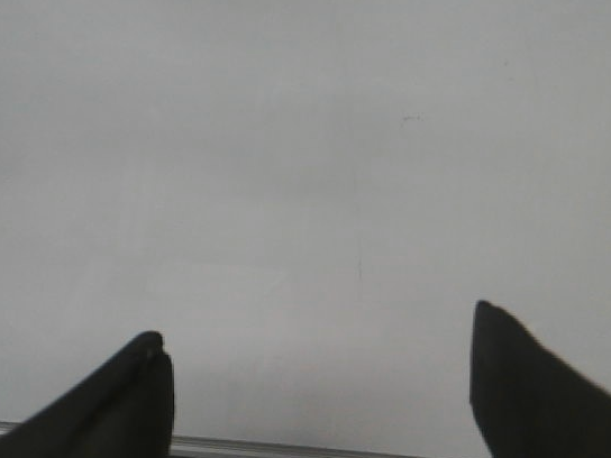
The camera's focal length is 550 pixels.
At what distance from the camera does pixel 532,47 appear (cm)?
Approximately 26.9 centimetres.
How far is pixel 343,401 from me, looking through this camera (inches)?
Approximately 14.7 inches.
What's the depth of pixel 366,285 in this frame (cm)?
That's 33.6 centimetres.
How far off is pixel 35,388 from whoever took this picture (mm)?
About 399 millimetres from the camera.
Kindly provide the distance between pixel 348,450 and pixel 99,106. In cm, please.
~27.8 centimetres
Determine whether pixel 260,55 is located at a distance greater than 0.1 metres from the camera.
Yes.
